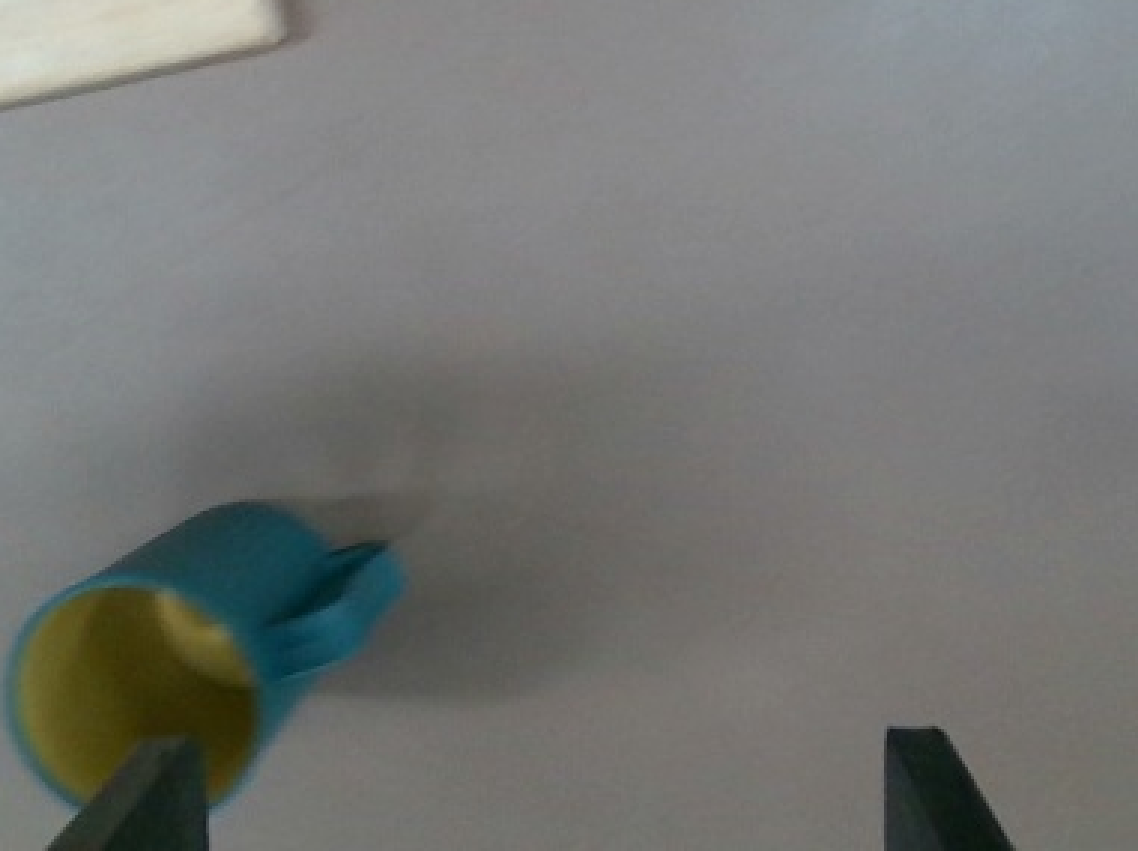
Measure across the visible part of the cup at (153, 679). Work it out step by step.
True size ≈ 11.8 cm
Edges: (55, 793), (298, 514)
Size in pixels = √((298 − 55)² + (793 − 514)²) = 370 px
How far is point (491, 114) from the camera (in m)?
0.41
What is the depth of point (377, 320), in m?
0.42
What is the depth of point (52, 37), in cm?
40.6
